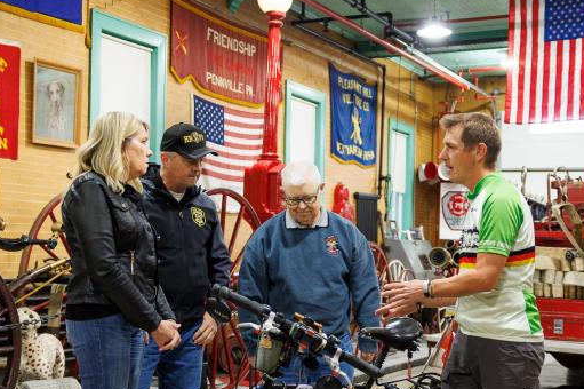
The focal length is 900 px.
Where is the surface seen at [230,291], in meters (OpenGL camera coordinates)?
(-0.23, -0.36, -3.33)

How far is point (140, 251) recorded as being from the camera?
133 inches

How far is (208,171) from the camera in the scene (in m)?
10.4

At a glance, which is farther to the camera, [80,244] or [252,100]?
[252,100]

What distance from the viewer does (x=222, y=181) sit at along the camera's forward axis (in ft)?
35.1

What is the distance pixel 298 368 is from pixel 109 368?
47.3 inches

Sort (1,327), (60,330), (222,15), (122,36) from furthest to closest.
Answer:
(222,15), (122,36), (60,330), (1,327)

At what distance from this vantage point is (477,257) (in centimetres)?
342

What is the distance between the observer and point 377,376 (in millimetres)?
3363

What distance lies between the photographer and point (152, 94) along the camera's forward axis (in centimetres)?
981

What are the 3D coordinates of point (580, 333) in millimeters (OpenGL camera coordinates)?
(2333, -1123, -7237)

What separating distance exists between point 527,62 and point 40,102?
5.60 metres

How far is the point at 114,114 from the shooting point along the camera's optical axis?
132 inches

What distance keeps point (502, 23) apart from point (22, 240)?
9410 mm

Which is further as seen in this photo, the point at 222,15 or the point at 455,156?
the point at 222,15

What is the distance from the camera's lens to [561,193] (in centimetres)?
758

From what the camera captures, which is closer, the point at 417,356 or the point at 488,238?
the point at 488,238

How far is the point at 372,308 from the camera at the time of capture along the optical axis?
4125 millimetres

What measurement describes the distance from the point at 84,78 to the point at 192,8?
6.97ft

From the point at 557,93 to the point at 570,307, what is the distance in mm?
4042

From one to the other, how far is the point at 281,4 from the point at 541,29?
339 cm

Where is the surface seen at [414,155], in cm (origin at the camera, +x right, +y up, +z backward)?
(226, 72, -1677)

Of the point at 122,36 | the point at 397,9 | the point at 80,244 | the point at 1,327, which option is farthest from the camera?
the point at 397,9
